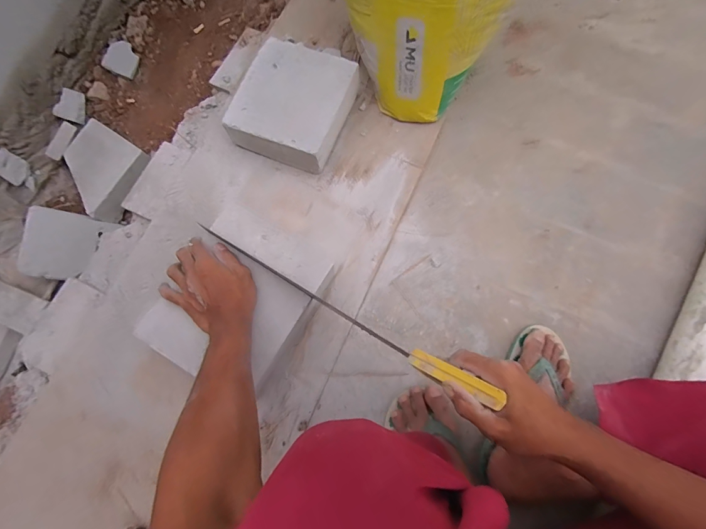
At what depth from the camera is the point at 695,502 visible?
295mm

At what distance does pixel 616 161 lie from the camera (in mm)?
659

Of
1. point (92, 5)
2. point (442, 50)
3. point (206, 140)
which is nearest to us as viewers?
point (442, 50)

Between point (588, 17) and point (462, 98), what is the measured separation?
0.316 m

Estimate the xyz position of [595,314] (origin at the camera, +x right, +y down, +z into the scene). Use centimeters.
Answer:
(39.8, 8.3, 59.1)

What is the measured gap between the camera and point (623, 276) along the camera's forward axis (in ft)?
1.985

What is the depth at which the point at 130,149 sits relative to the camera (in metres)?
0.799

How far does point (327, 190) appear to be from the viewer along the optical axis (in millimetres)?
636

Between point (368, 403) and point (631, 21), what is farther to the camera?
point (631, 21)

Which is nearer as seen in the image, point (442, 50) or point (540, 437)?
point (540, 437)

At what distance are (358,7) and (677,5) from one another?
2.228ft

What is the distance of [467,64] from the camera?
0.573m

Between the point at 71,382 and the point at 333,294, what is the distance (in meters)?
0.428

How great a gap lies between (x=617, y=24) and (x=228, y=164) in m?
0.808

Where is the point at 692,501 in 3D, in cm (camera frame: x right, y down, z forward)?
(27.9, 19.5, 29.6)

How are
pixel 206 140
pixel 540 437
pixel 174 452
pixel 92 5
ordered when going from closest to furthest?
pixel 174 452, pixel 540 437, pixel 206 140, pixel 92 5

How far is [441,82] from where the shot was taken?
593 mm

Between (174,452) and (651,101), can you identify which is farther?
(651,101)

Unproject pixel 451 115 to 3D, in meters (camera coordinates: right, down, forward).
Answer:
(0.186, -0.283, 0.681)

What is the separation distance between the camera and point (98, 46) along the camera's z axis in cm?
88.0

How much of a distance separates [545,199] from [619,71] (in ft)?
1.025

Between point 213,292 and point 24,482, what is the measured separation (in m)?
0.401

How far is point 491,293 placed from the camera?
604mm
